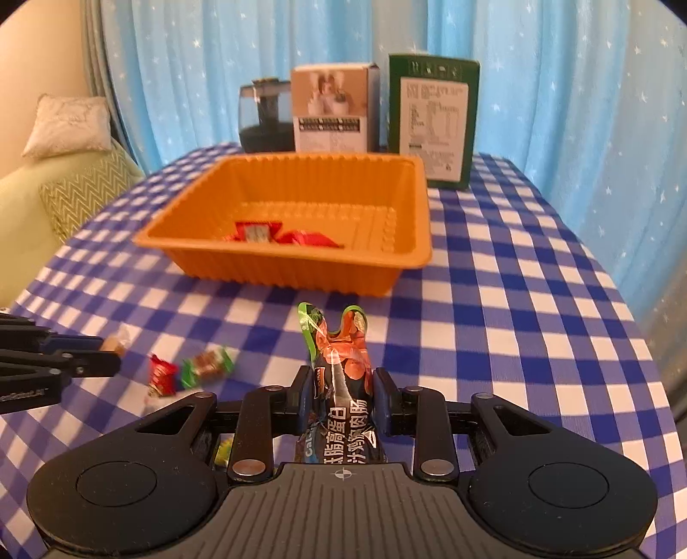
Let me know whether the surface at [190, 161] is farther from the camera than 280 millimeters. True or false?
True.
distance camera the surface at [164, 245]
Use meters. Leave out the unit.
0.255
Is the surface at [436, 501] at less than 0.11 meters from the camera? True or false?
True.
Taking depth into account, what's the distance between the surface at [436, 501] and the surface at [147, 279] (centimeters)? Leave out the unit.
37.1
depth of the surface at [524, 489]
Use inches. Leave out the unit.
1.8
